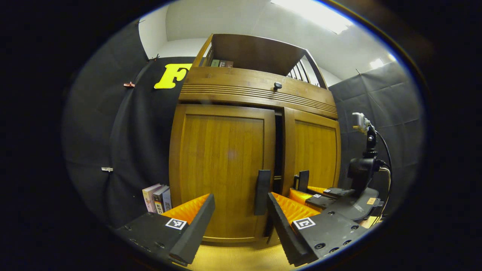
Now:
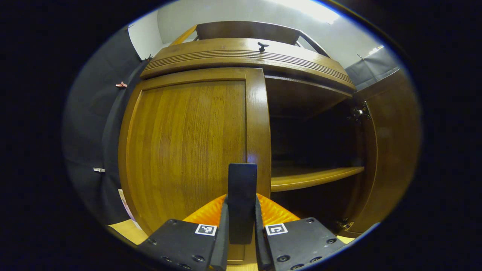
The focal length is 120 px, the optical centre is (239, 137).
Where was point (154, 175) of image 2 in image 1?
[206, 177]
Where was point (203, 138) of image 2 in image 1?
[240, 156]
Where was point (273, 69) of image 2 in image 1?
[282, 109]
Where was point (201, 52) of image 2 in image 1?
[232, 86]
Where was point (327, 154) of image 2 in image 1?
hidden
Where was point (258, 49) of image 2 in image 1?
[273, 88]
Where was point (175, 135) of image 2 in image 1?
[222, 153]
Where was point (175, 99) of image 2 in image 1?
[219, 129]
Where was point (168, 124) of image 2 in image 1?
[216, 146]
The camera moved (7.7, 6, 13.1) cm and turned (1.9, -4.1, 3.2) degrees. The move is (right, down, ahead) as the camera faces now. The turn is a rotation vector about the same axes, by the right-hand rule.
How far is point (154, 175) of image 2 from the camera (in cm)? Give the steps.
In image 1: (206, 177)
Lens distortion: too large to triangulate
Depth ≈ 14.6 cm
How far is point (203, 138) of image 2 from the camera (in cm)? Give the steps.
In image 1: (240, 156)
Lens distortion: small
With the camera's turn undone = (240, 156) rotated by (-1.9, 4.1, -3.2) degrees = (250, 160)
Shift in x = 250 − 203 = 47 px
Pixels from centre = 250 − 239 = 11 px
Depth = (focal length × move right − pixels from centre × move ahead) / shift = (120 × 7.7 − 11 × 13.1) / 47 = (924 − 144.1) / 47 = 779.9 / 47 = 16.6 cm
